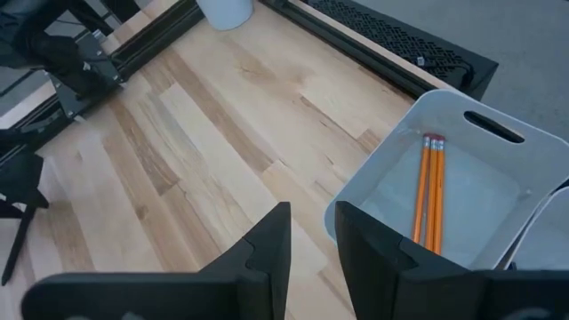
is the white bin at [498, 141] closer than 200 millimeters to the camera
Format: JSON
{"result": false}
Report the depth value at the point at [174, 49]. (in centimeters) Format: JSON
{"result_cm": 57.7}
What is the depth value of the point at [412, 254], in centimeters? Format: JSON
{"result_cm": 6.5}
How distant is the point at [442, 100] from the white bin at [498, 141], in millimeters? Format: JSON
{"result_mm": 68}
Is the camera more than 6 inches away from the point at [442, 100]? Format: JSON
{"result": true}
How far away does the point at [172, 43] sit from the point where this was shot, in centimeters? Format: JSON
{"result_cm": 58.8}
